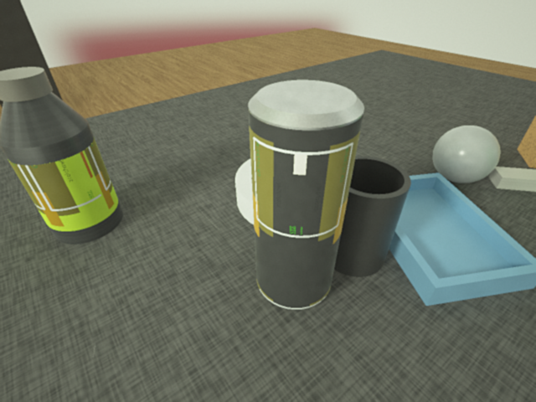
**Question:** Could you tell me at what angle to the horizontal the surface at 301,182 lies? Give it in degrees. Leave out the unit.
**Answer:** 90

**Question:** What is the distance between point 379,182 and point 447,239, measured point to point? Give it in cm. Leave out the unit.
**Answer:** 8.0

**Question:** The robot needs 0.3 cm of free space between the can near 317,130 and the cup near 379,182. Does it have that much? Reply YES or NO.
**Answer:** YES

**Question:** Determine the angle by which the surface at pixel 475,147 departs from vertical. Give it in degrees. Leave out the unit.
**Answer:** 41

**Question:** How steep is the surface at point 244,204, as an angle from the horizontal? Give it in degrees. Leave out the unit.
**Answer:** 90

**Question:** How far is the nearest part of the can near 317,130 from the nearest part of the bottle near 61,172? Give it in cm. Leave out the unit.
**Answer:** 13.5

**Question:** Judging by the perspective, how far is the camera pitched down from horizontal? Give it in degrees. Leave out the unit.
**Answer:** 38

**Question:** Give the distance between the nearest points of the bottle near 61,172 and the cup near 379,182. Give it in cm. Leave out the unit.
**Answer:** 17.7

